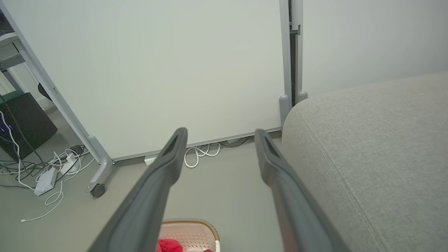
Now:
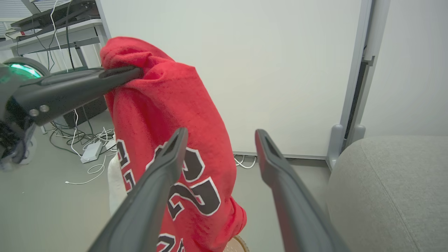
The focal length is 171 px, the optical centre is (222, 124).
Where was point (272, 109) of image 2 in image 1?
[221, 93]
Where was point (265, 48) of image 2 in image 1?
[199, 33]
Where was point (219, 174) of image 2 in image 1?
moved
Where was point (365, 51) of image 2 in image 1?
[291, 23]
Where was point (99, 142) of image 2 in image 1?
[53, 169]
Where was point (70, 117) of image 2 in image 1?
[12, 151]
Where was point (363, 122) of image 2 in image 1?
[304, 88]
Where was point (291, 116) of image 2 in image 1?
[241, 96]
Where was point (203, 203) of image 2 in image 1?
moved
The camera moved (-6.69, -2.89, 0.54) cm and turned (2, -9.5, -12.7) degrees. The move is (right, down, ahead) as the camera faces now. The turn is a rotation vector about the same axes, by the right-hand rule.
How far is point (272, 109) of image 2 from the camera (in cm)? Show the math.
Match in image 1: (221, 93)
Lens distortion: small
With the camera's turn undone = (221, 93) rotated by (-2, 9.5, 12.7) degrees = (256, 102)
Disparity in x = 256 - 272 = -16 px
Pixels from centre = 256 - 222 = 34 px
Depth = (focal length * move right - pixels from centre * move ahead) / disparity = (171 * (-6.69) - 34 * 0.54) / (-16) = (-1143.99 - 18.36) / (-16) = -1162.35 / (-16) = 72.6 cm
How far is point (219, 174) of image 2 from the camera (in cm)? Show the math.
Match in image 1: it moved, so can't triangulate
Depth by eye ~ 16.5 cm
